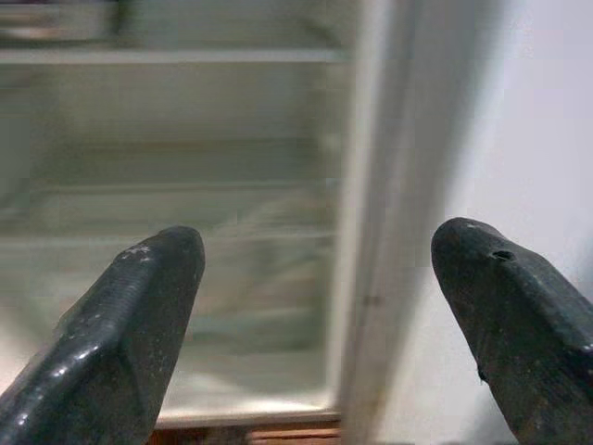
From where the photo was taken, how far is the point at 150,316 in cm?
6.7

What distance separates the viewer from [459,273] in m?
0.09

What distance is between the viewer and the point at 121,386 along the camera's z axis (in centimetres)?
6.1

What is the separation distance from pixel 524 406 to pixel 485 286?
22 millimetres

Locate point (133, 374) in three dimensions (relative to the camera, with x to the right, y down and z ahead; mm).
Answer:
(-28, 26, 63)

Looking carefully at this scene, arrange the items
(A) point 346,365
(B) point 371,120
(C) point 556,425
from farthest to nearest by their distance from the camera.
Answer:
(A) point 346,365 → (B) point 371,120 → (C) point 556,425

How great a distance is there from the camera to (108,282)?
0.07m

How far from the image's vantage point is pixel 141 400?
6.7 cm

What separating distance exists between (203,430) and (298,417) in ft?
0.41

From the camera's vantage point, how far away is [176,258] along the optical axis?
8.1 cm

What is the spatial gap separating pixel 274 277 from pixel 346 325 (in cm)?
10.9

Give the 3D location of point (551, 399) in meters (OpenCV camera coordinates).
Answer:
(0.041, 0.029, 0.061)

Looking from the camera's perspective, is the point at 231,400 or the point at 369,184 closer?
the point at 369,184

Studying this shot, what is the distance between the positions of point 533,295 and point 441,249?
1.30 inches

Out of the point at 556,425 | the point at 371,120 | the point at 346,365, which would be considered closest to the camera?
the point at 556,425

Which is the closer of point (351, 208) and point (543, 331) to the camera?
point (543, 331)

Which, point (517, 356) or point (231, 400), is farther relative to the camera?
point (231, 400)

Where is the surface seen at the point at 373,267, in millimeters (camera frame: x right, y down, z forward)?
(63, 38, 319)

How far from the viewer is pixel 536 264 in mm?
71

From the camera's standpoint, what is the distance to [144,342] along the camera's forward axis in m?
0.07

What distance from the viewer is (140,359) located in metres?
0.07
